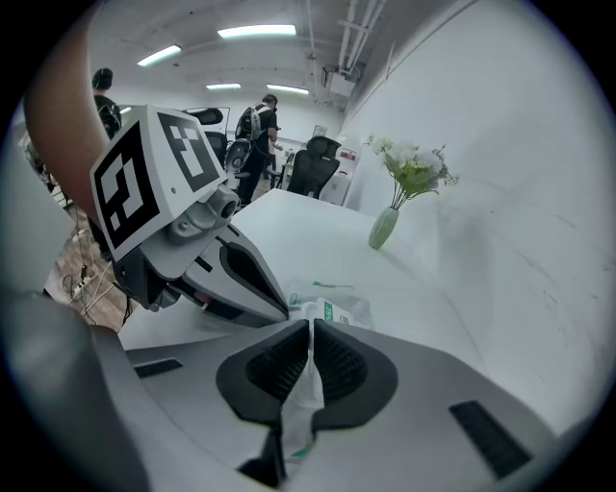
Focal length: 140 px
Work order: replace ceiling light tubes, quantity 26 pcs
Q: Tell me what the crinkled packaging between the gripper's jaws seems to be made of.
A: It seems to be made of thin, flexible plastic.
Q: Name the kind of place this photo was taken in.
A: An office or lab workspace
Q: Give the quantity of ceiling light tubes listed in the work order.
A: 26 pcs
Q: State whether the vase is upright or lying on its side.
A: The vase is standing upright.
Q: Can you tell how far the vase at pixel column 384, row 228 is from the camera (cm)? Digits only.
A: 38.4
